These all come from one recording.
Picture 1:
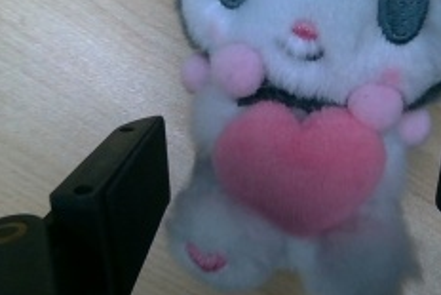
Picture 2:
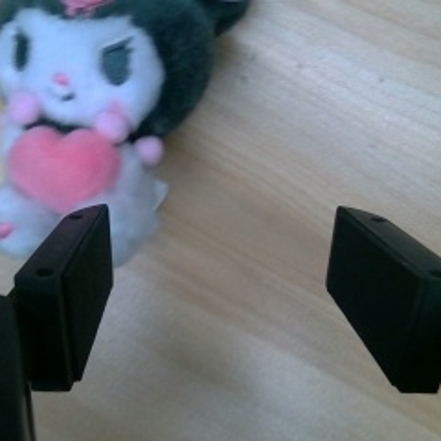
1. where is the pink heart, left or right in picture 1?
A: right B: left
A
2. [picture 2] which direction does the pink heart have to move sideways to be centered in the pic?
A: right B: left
A
